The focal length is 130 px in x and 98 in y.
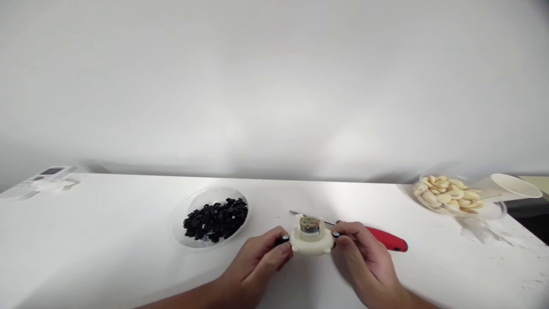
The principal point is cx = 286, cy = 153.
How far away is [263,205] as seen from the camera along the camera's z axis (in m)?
0.310

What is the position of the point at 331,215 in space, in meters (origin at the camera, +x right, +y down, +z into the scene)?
(0.099, 0.180, 0.294)

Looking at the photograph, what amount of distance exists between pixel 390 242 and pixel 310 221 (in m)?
0.175

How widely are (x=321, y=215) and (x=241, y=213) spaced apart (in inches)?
6.60

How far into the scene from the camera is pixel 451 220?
29.9 centimetres

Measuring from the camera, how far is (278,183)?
0.359 meters

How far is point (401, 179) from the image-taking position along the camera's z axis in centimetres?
49.1

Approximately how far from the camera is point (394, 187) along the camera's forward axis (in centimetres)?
36.0

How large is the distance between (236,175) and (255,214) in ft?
0.657

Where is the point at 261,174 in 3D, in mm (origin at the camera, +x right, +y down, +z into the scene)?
(-80, 95, 445)

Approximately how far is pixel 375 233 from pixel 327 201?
0.353 ft

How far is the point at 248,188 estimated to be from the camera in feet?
1.117

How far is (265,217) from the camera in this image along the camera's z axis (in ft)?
0.955

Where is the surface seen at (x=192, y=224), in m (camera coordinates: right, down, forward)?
(-0.170, 0.173, 0.244)

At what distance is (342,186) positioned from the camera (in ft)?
1.172

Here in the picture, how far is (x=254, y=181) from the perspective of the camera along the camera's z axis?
0.362 meters
